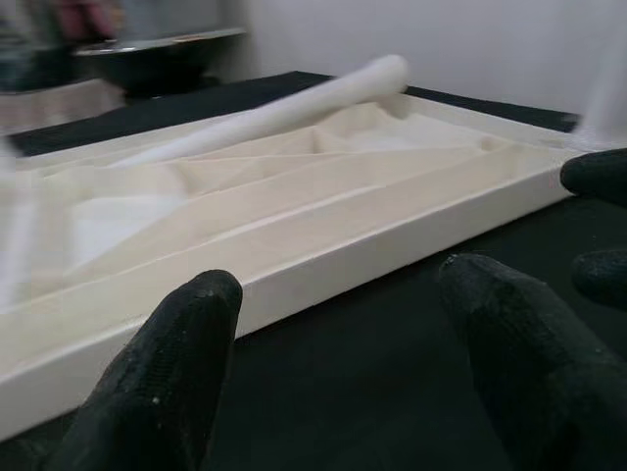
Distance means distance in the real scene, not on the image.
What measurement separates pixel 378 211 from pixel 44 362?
0.541 ft

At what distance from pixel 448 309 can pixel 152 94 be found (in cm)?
102.9

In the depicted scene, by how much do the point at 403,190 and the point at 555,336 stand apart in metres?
0.172

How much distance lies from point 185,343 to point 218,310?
14 mm

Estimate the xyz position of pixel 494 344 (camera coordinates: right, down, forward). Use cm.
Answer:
(3.2, 2.0, 7.3)

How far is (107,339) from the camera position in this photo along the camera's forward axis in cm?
15.0

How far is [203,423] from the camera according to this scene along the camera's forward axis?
0.236 feet

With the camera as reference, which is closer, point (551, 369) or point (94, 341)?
point (551, 369)

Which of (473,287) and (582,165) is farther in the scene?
(582,165)

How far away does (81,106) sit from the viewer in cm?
93.6

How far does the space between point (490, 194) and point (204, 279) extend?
0.195 metres

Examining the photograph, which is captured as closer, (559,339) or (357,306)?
(559,339)

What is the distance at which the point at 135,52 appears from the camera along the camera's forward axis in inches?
34.10

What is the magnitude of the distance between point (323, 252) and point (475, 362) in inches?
4.61

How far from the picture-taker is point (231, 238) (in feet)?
0.649

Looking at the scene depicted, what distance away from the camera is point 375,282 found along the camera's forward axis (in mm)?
227

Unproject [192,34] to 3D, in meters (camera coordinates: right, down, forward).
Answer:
(-0.273, -0.438, 0.873)

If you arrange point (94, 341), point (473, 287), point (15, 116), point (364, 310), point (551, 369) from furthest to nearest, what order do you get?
point (15, 116) > point (364, 310) > point (94, 341) > point (473, 287) > point (551, 369)

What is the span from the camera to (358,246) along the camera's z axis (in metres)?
0.202

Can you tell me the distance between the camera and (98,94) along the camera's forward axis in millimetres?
945

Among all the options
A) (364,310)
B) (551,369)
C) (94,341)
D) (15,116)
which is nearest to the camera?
(551,369)

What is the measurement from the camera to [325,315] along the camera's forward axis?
0.690ft

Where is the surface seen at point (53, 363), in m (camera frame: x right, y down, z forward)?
(-0.096, 0.047, 0.145)
